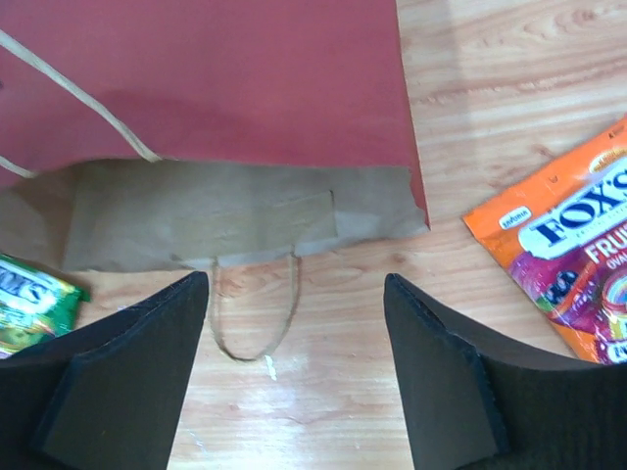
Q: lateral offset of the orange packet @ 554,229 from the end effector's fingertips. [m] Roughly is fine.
right: 0.18
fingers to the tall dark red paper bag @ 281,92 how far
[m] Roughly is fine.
0.11
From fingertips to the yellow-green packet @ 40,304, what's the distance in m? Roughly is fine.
0.33
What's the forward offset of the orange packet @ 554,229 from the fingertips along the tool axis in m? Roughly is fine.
0.09
